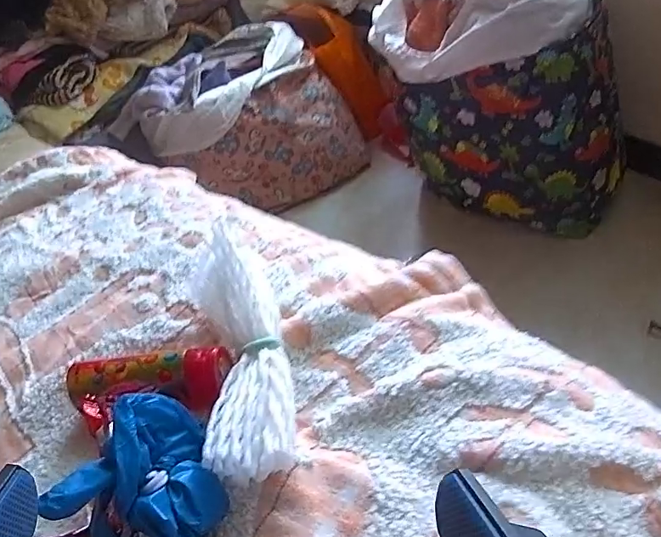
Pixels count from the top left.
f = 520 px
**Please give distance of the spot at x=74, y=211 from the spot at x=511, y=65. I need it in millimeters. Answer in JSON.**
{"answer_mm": 770}

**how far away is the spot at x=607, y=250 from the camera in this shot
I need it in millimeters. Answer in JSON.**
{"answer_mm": 1030}

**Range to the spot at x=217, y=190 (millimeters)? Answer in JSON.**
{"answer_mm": 1317}

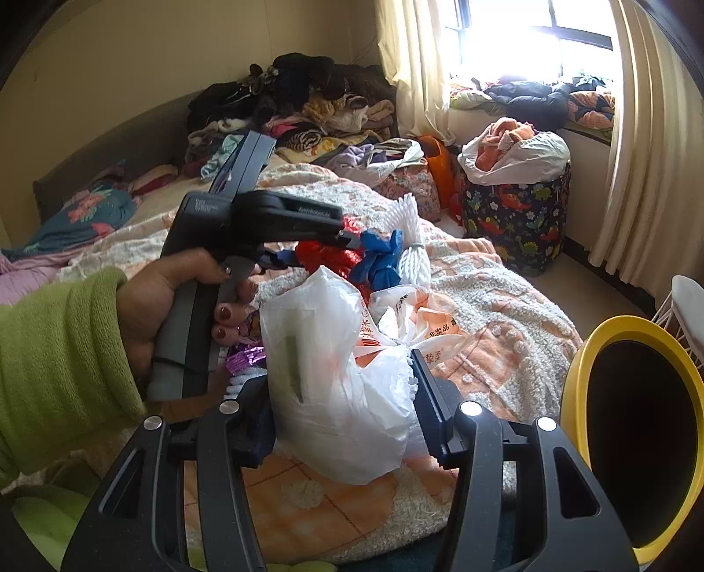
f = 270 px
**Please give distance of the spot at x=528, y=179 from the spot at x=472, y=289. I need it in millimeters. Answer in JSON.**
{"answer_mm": 819}

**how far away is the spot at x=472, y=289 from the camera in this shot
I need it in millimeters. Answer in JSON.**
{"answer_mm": 281}

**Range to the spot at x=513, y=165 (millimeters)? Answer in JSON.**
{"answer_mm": 780}

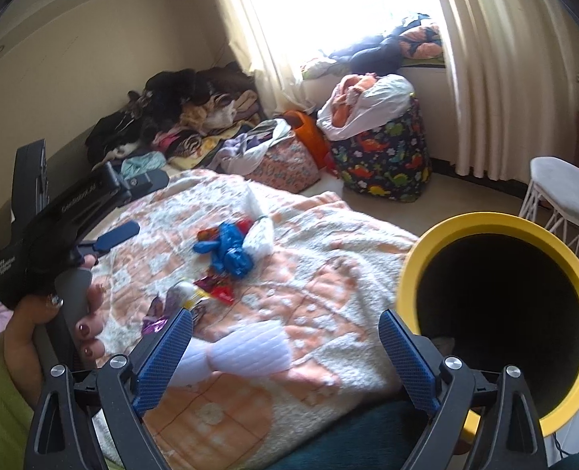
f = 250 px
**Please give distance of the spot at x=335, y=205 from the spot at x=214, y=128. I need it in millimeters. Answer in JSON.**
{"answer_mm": 1523}

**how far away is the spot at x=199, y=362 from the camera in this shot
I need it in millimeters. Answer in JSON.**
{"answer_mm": 186}

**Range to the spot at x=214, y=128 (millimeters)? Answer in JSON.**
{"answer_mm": 1600}

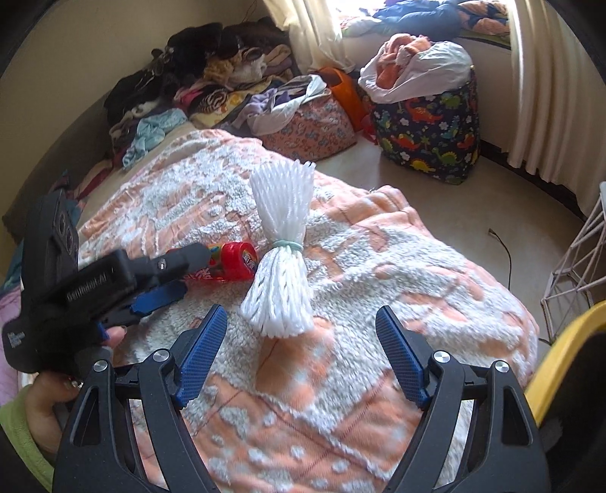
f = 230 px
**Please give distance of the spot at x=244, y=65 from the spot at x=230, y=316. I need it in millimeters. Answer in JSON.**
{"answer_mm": 1552}

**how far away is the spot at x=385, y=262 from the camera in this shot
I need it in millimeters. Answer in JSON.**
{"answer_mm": 165}

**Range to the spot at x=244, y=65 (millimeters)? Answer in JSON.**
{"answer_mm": 1093}

